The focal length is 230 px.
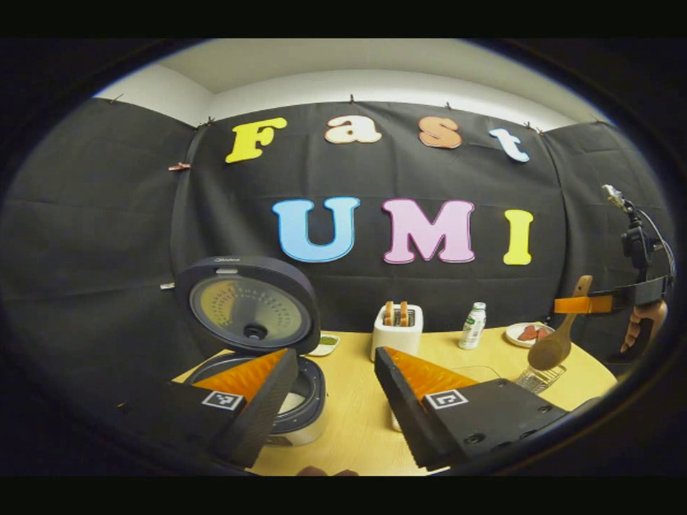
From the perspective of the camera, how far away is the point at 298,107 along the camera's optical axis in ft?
2.830

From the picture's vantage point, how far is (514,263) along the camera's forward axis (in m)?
0.688

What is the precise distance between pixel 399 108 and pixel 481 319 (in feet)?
3.326

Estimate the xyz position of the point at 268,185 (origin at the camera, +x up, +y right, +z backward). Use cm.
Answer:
(33.9, -30.5, -86.1)

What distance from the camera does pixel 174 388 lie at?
61 mm

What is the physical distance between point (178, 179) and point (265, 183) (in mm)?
523

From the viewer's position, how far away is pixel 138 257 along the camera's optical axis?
685 mm

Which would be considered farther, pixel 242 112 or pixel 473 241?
pixel 242 112

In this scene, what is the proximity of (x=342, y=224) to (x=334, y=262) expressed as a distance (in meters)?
0.162

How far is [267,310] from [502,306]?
823 millimetres

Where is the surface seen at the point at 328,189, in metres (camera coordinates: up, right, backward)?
(0.300, -0.055, -0.850)

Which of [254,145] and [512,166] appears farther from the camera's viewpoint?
[254,145]

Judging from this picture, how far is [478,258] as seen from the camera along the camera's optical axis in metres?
0.741

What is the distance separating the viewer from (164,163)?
763mm

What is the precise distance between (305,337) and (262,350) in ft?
0.330

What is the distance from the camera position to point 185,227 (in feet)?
2.823

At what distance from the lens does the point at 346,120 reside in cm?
84.0

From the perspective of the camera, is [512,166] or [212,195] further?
[212,195]

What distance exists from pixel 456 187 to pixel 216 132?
46.24 inches

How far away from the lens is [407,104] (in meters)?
0.797

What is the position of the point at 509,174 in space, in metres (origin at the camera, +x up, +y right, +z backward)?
(0.379, 0.670, -0.676)
